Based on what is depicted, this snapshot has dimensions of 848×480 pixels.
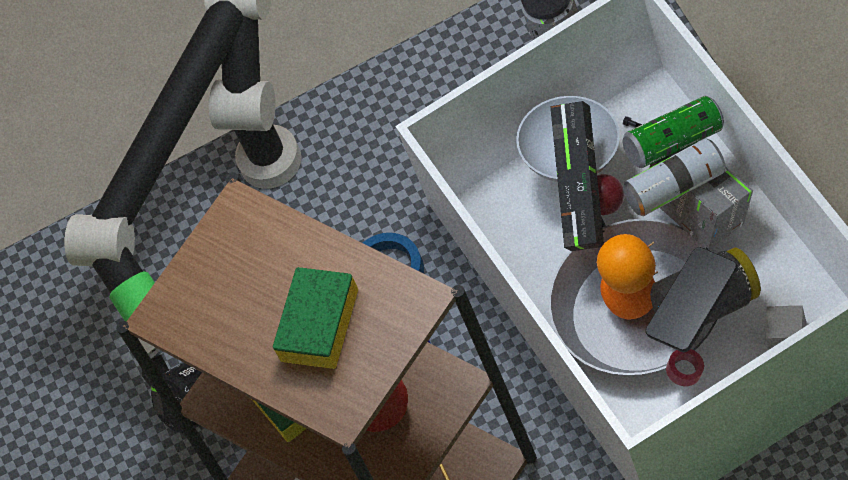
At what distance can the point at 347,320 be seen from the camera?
381.0 cm

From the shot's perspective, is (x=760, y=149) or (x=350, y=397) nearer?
(x=350, y=397)

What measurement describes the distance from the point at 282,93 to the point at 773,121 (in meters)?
0.86

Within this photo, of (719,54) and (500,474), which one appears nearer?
(500,474)

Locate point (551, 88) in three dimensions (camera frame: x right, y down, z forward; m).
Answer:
(0.178, -0.211, 4.365)

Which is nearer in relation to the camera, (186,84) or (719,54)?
(186,84)

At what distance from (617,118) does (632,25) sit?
0.509 ft

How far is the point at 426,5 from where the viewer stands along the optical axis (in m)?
5.43

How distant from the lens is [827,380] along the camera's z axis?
4.09 m

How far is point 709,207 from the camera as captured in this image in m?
4.20

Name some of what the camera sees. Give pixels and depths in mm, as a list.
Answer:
- can (673,131): 4211 mm

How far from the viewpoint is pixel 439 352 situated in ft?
13.26

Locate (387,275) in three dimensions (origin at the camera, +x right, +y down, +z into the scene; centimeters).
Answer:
(-4.5, 4.4, 383.9)

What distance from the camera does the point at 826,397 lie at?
413.0 centimetres

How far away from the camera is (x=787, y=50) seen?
5.23 m

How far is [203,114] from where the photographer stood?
5.42 metres

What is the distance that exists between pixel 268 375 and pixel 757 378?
639 millimetres

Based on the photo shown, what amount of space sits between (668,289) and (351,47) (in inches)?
56.06
